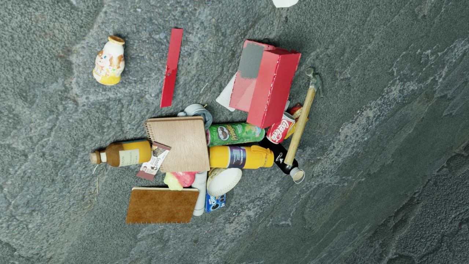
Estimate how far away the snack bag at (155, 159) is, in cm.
102.2
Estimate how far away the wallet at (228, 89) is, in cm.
103.4
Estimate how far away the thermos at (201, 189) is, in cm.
121.6
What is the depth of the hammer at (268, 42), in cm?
108.8
